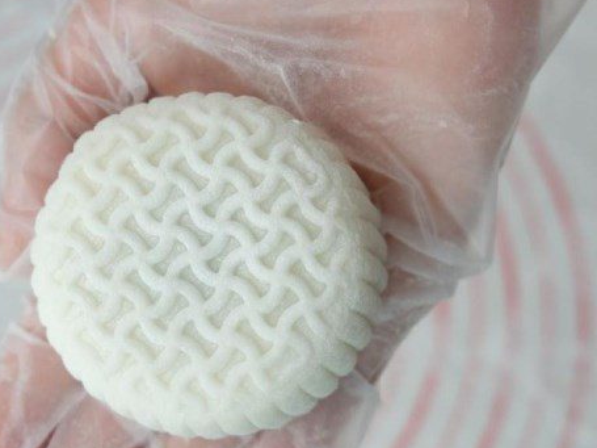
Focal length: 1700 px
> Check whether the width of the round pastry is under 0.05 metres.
no
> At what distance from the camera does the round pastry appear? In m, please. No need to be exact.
0.33
